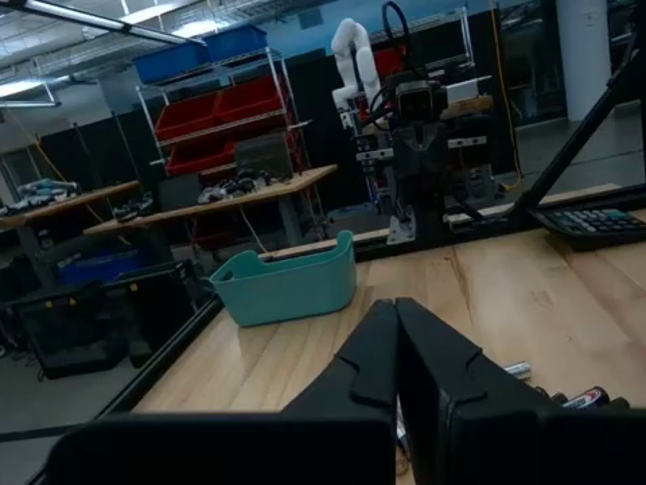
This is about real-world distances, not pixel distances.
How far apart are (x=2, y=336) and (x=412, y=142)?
391.5 centimetres

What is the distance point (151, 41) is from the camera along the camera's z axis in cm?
432.7

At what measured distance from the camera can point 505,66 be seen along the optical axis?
169.77 inches

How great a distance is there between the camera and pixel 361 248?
0.795m

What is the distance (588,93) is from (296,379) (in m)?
4.986

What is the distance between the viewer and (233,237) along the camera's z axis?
12.211ft

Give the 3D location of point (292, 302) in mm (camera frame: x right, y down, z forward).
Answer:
(-40, 82, 596)

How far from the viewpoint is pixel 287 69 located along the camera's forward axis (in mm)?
3710

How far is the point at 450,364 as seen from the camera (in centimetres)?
7.0

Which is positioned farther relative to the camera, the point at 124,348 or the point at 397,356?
the point at 124,348

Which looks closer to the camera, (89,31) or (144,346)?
(144,346)

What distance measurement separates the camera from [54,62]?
177.84 inches

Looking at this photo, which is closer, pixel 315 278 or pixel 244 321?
pixel 315 278

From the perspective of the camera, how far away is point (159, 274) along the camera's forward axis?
2463 millimetres

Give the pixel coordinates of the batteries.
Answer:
(563, 394)

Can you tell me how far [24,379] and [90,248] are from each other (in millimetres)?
1021

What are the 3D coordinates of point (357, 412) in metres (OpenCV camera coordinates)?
(0.005, 0.023, 0.058)

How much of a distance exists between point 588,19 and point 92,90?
5.035 meters
